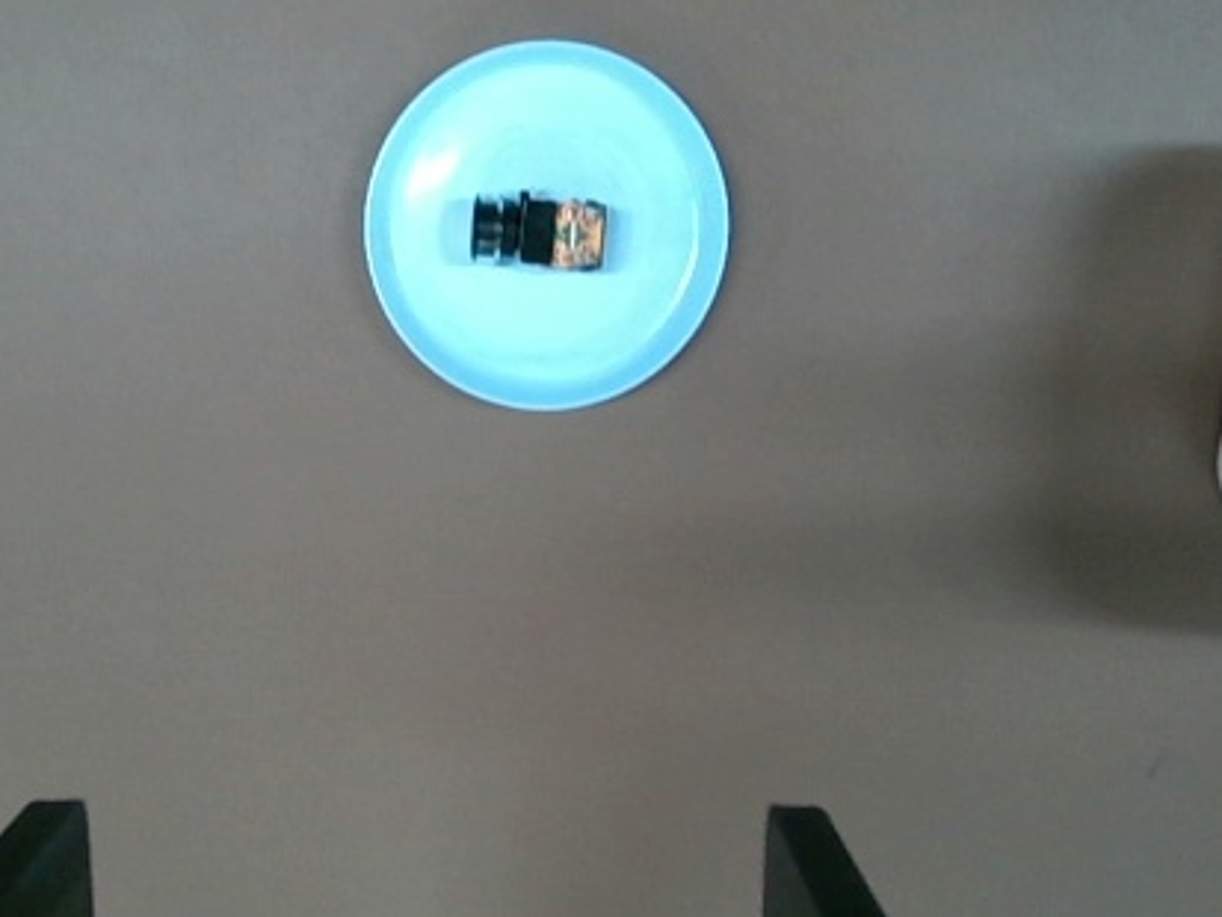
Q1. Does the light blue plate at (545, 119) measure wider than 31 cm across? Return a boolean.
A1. False

